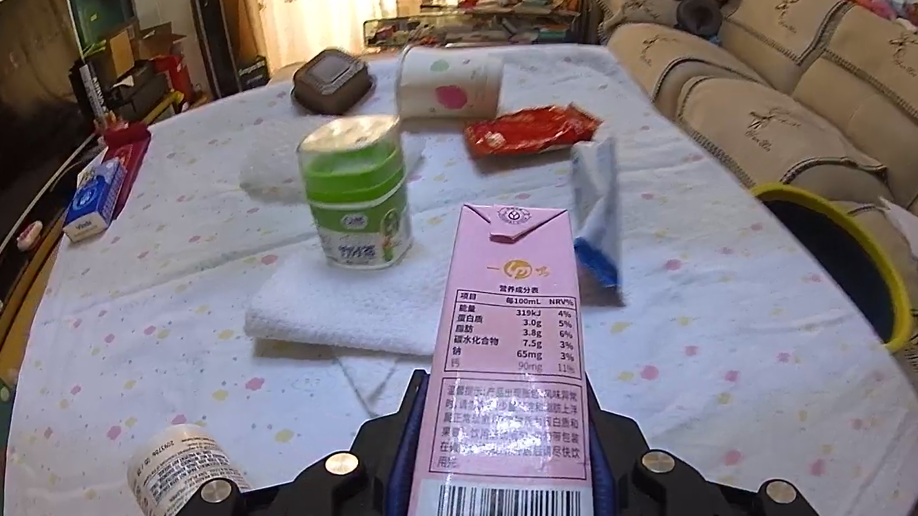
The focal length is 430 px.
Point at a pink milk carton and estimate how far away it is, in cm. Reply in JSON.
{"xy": [507, 379], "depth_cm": 10.2}
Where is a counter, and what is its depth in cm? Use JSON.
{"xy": [738, 324], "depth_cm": 20.9}
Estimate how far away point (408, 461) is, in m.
0.085
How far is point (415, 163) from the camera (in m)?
0.297
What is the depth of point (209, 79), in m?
1.760
